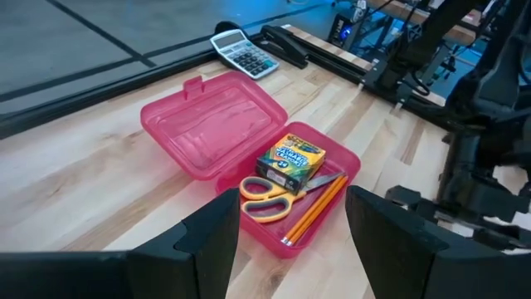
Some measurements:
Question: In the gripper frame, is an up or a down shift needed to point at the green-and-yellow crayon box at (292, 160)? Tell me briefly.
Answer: Move the gripper down.

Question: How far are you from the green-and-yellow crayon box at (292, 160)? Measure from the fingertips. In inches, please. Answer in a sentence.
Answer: From the fingertips, the distance to the green-and-yellow crayon box at (292, 160) comes to 11.4 in.

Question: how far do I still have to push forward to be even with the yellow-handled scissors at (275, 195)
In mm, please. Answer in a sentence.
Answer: Projected onto the approach axis, the distance from the fingertips to the yellow-handled scissors at (275, 195) comes to 243 mm.

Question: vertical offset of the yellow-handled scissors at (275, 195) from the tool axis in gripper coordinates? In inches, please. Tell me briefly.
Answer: The gripper should go 5.3 in down.

